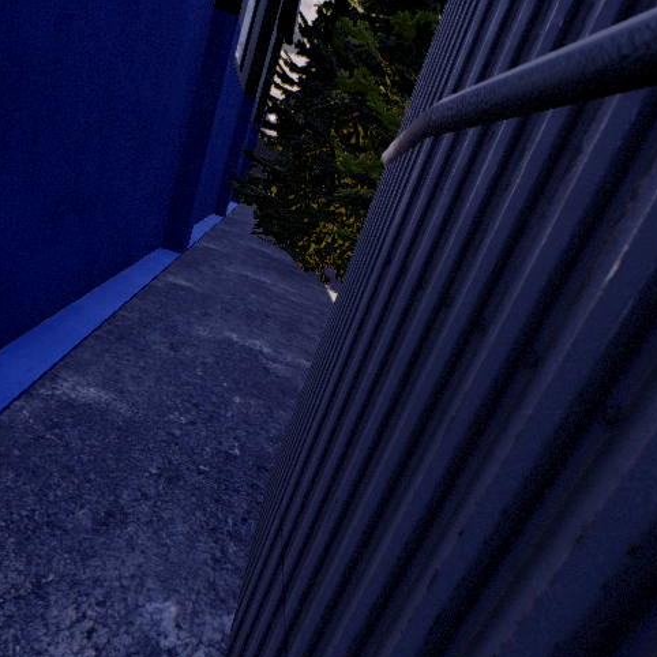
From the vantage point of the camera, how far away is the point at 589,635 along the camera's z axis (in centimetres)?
52

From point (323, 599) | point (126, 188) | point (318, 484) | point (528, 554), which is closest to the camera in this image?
point (528, 554)

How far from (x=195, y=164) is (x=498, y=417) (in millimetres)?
10372

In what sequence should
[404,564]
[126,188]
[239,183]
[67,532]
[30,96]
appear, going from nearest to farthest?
[404,564]
[67,532]
[30,96]
[126,188]
[239,183]

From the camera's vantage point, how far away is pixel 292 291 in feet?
36.3

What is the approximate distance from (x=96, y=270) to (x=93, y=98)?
2.41m

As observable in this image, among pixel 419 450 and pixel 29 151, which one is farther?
pixel 29 151

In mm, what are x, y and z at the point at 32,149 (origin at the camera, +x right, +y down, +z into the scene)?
(-2596, -1558, 3724)

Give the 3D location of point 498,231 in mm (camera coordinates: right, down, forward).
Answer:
(367, -211, 990)

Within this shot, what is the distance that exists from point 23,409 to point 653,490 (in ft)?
13.8

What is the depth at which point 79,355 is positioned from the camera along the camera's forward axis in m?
4.61

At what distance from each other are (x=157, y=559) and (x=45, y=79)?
13.0ft

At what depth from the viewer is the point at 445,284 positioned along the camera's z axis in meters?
1.15

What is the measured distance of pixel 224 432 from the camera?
4.24 metres

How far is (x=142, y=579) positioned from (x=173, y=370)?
9.32 ft

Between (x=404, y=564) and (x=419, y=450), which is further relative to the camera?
(x=419, y=450)

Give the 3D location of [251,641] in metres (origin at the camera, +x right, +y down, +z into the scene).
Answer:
(-0.35, 1.42, 1.90)

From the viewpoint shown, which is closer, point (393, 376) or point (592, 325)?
point (592, 325)

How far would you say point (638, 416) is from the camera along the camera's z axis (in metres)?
0.55

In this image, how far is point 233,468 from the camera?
12.4ft

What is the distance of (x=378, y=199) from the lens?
8.84 feet

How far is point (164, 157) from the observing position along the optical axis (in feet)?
27.3

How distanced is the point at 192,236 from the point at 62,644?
39.8ft
